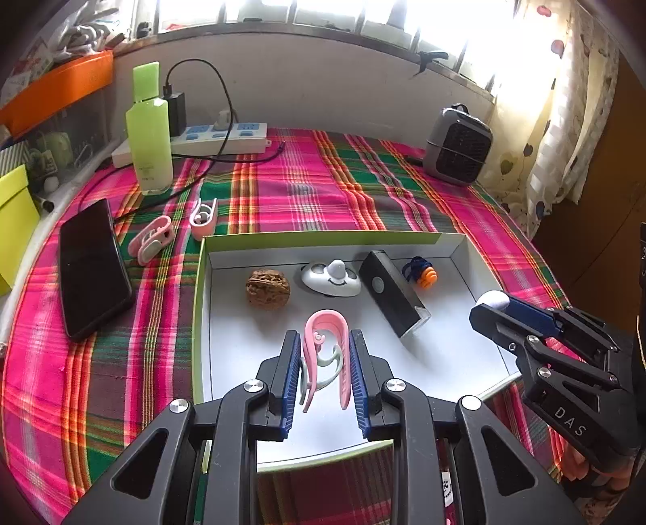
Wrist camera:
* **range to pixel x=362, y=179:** 32 cm.
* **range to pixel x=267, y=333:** 16 cm.
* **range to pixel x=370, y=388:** 8 cm.
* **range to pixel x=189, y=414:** 6 cm.
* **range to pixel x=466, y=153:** 33 cm.
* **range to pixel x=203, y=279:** 15 cm.
